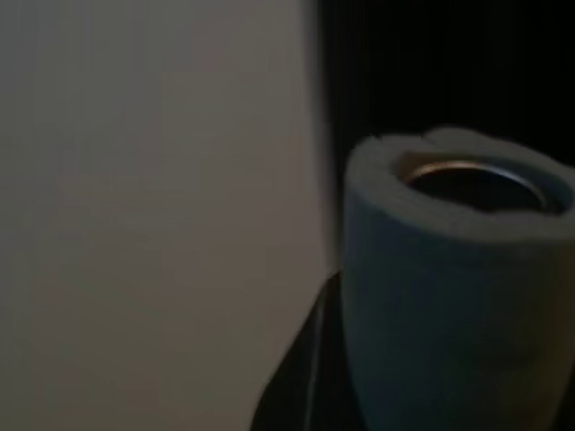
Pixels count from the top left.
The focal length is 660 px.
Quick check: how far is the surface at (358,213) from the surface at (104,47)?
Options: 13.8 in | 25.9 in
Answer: 13.8 in
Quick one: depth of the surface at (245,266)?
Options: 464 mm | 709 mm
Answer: 464 mm
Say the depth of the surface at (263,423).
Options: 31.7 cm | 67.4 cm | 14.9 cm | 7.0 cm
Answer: 7.0 cm
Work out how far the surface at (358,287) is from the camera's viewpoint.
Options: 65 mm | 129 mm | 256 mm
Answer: 65 mm
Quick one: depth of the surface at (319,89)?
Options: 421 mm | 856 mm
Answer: 421 mm
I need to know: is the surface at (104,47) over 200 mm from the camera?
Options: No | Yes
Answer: Yes
